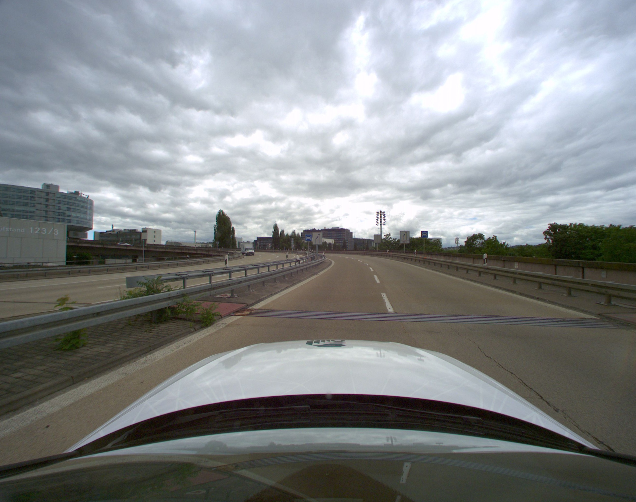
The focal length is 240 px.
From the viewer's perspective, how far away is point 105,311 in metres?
3.74

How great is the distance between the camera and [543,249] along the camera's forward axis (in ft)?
194

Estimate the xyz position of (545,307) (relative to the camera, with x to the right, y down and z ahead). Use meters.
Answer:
(6.00, 1.55, 6.40)

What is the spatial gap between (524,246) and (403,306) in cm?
7523

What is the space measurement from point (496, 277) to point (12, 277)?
29.9m

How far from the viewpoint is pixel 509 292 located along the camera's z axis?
8.66 m

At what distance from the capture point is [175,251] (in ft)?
260

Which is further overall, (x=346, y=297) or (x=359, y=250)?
(x=359, y=250)

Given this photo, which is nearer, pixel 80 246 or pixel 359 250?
pixel 359 250

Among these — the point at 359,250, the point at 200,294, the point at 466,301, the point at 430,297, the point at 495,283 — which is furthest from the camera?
the point at 359,250

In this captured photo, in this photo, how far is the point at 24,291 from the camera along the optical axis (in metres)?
9.82

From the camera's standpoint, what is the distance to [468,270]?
15232 mm

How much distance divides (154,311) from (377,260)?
28.3 metres

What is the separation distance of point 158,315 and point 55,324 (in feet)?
6.05

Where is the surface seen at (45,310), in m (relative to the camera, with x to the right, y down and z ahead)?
(-7.23, 1.56, 6.22)

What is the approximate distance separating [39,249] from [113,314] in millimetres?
79446

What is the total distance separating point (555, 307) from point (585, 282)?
1215mm

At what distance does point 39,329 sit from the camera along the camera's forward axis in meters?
3.02

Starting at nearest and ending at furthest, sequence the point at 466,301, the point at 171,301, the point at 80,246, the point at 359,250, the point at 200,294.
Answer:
the point at 171,301
the point at 200,294
the point at 466,301
the point at 359,250
the point at 80,246

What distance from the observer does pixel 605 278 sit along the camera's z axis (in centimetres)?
733

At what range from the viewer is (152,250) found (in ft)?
260

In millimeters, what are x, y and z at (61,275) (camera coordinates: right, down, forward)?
(-20634, 1996, 18843)

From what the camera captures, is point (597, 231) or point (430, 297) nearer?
point (430, 297)
